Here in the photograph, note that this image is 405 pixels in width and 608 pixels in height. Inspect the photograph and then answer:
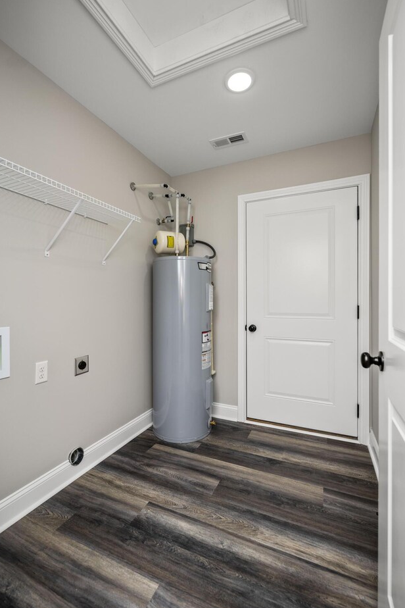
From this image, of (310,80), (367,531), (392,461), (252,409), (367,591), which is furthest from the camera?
(252,409)

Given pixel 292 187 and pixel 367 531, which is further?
pixel 292 187

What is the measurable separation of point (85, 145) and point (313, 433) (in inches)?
108

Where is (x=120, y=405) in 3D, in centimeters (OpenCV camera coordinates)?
(-63, 78, 220)

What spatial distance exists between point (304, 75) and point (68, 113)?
4.64 ft

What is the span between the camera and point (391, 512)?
83cm

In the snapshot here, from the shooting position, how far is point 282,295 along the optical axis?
2.47 metres

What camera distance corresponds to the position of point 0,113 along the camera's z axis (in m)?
1.38

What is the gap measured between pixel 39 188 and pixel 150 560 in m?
1.79

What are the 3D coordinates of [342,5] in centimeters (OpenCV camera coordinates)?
(61, -129, 124)

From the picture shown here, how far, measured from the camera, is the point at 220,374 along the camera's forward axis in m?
2.70

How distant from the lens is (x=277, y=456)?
205 centimetres

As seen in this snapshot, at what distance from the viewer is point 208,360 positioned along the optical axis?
7.93 feet

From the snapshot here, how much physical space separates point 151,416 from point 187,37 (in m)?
2.67

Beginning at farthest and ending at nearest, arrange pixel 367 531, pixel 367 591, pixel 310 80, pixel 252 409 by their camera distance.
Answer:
pixel 252 409, pixel 310 80, pixel 367 531, pixel 367 591

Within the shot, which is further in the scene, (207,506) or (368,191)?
(368,191)

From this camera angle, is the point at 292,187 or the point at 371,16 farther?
the point at 292,187

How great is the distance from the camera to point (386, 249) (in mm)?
909

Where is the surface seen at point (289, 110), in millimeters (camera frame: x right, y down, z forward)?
(588, -1303, 1929)

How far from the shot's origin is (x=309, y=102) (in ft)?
6.06

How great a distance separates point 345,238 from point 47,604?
2.64 meters

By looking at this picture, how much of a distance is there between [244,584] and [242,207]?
2451 millimetres

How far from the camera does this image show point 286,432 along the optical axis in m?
2.42
